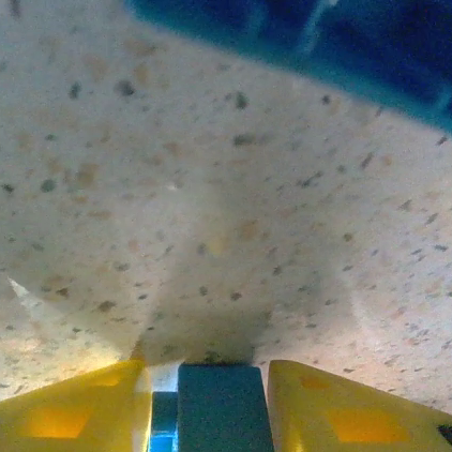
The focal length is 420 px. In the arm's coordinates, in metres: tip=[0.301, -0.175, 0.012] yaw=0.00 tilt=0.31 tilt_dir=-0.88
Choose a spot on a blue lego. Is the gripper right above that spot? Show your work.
Blue lego: at (221, 425)
Spot straight below the gripper: (210, 379)
Error right in the picture ≈ 0.000 m
Error up in the picture ≈ 0.004 m
Picture right, in the arm's axes = (cos(yaw), sin(yaw)) = (cos(0.00), sin(0.00)) = (1.000, 0.000)
Picture up, in the arm's axes = (-sin(yaw), cos(yaw)) = (0.000, 1.000)
Move = error right × picture right + error up × picture up = 0.000 × (1.000, 0.000) + 0.004 × (0.000, 1.000) = (0.000, 0.004) m
New position = tip + move = (0.301, -0.175) + (0.000, 0.004) = (0.301, -0.171) m
Length of the move = √(0.000² + 0.004²) = 0.004 m
Lined up (within 0.02 m)? 0.004 < 0.02, so yes
